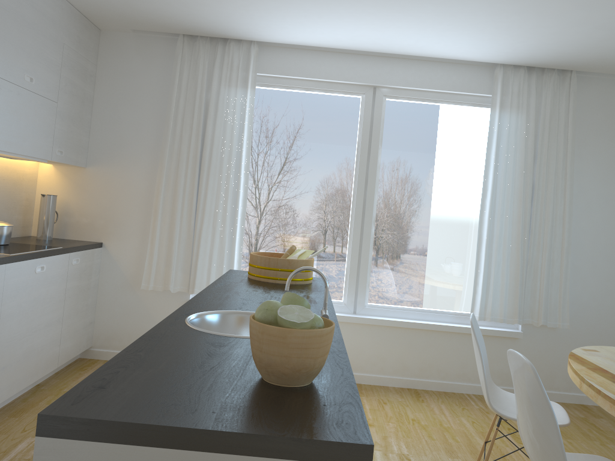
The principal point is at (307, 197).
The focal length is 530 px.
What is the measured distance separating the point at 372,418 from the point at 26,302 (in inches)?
92.2

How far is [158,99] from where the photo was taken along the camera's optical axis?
14.5 ft

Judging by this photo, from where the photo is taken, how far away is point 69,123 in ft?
13.2

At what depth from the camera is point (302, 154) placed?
4.49 meters

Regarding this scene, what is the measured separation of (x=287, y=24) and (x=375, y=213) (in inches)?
65.7

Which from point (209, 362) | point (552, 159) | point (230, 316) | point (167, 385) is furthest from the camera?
point (552, 159)

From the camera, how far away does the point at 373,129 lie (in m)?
4.47

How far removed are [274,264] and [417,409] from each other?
1794 millimetres

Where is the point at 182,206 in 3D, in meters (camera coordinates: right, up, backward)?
(-1.01, -0.08, -4.30)

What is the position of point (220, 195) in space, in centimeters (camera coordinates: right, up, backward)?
(-70, 1, -428)

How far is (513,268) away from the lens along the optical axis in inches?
168

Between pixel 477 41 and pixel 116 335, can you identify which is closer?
pixel 477 41

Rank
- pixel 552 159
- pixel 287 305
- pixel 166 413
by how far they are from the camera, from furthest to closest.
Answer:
pixel 552 159
pixel 287 305
pixel 166 413

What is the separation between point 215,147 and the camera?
430 cm

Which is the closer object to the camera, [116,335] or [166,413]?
[166,413]

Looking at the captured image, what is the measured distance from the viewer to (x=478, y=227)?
4.36 metres

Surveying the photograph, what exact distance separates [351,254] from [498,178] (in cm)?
136

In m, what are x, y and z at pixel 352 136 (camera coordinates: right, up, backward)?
(0.38, 0.51, -4.49)

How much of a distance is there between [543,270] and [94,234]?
12.0ft

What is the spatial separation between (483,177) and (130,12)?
309 cm

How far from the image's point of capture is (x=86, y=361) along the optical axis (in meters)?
4.27

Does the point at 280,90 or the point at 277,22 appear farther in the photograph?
the point at 280,90

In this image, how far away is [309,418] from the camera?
3.41 ft
